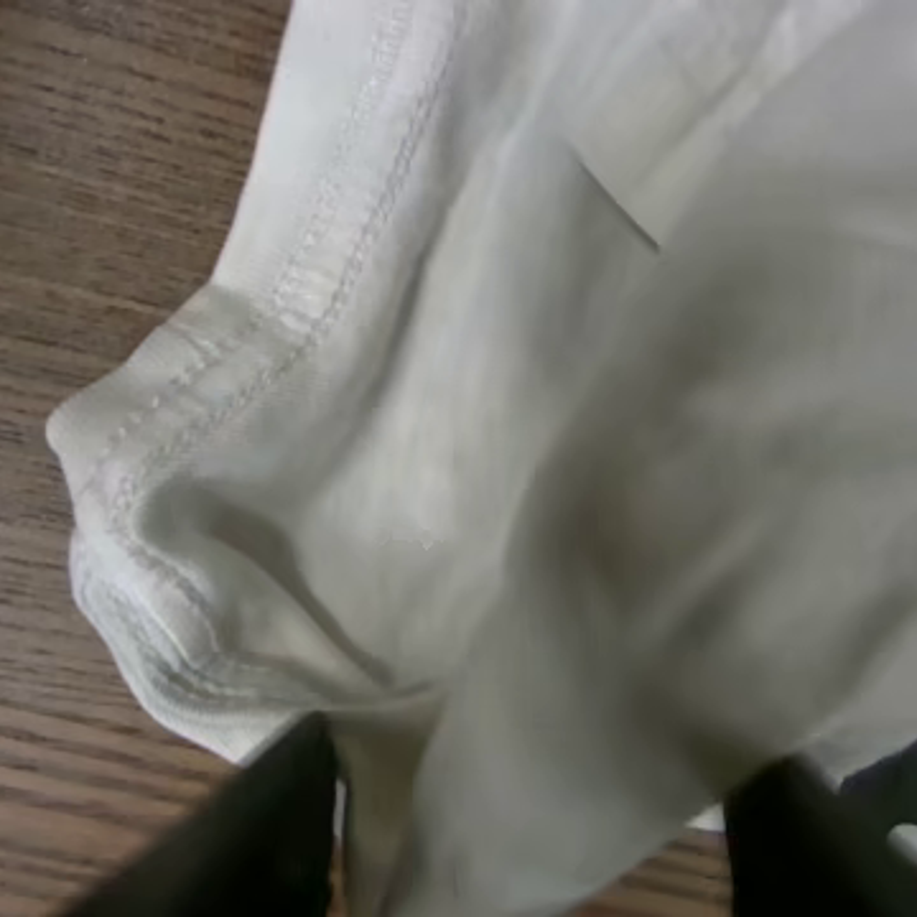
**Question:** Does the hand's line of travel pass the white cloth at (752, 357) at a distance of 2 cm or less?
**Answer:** no

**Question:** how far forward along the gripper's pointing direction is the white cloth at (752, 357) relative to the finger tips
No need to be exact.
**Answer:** Still 5 cm.

